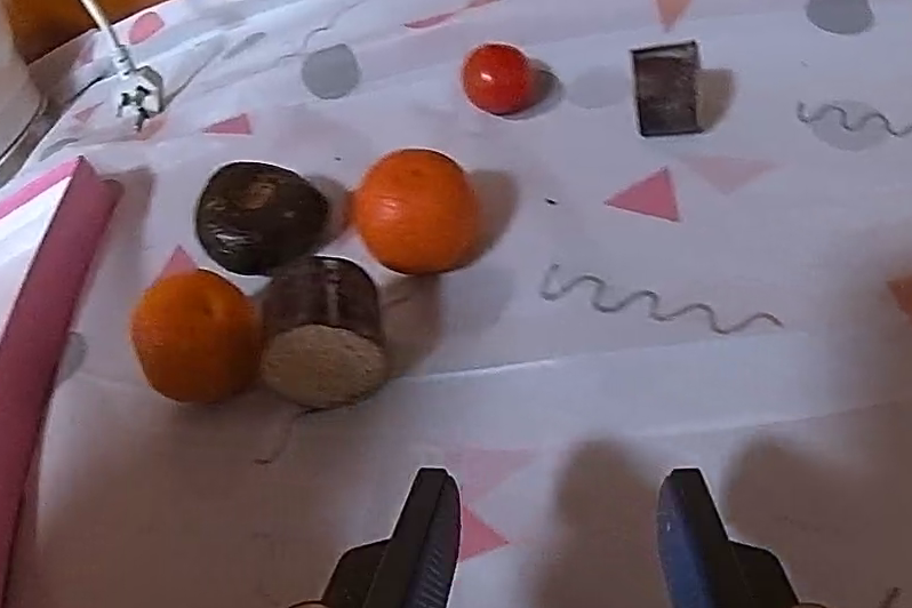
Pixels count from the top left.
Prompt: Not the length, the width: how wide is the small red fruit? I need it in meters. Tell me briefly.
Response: 0.029 m

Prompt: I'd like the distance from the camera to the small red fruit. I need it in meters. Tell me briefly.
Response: Somewhere near 0.269 m.

